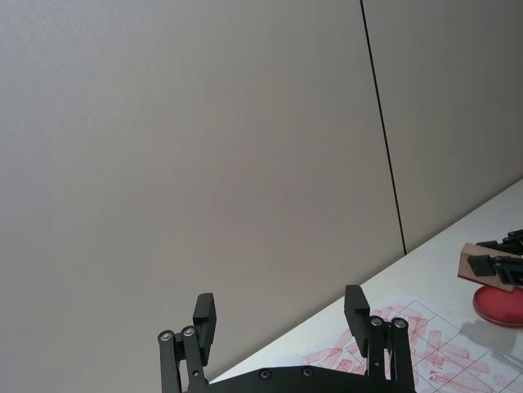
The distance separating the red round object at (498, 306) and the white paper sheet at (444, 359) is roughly 10.0 centimetres.
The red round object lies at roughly 36.7 centimetres from the camera.
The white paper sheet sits 33.0 centimetres from the camera.
